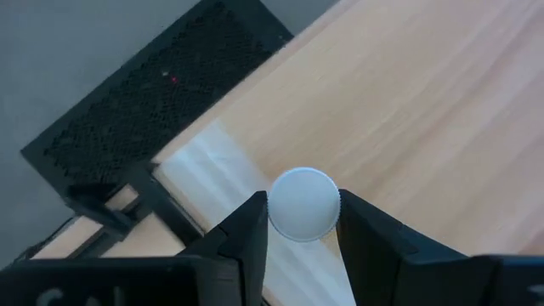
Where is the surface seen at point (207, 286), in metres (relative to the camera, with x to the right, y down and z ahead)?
(-0.010, 0.020, 0.041)

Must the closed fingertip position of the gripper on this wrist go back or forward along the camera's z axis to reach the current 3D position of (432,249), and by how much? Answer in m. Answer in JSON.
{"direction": "back", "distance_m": 0.048}

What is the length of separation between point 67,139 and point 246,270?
63.3 cm

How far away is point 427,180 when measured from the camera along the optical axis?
17.8cm

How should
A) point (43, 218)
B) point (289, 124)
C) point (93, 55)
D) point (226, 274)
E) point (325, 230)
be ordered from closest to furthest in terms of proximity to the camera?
point (226, 274) → point (325, 230) → point (289, 124) → point (43, 218) → point (93, 55)

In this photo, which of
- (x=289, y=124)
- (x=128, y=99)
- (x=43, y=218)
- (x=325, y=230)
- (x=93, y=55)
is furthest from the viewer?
(x=93, y=55)

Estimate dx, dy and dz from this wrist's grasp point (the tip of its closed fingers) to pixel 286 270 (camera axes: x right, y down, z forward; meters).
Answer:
(-0.003, 0.051, 0.058)

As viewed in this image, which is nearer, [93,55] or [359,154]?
[359,154]

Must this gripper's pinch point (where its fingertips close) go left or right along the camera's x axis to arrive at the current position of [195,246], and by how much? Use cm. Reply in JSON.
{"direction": "left", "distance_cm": 2.9}

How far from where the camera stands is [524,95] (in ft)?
0.611

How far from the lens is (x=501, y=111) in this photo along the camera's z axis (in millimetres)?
185

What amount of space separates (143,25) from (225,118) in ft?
3.938

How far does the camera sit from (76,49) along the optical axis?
43.35 inches

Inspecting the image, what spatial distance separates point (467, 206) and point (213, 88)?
1.611 feet

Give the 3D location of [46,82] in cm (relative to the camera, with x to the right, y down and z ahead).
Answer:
(-90.9, -29.3, 108.2)

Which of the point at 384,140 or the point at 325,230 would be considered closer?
the point at 325,230

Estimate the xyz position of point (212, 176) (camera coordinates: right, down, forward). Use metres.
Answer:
(-0.038, 0.013, 0.168)

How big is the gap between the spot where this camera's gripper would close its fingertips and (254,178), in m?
0.066

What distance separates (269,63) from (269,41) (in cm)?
43.5

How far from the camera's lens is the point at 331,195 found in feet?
0.321

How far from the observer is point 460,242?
0.177m

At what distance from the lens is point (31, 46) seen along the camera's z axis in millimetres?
1089

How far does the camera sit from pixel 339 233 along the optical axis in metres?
0.098

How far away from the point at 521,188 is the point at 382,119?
0.345 ft

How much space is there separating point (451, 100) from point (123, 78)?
581 mm

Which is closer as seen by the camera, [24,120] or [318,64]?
[318,64]

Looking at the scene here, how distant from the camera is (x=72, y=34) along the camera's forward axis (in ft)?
3.624
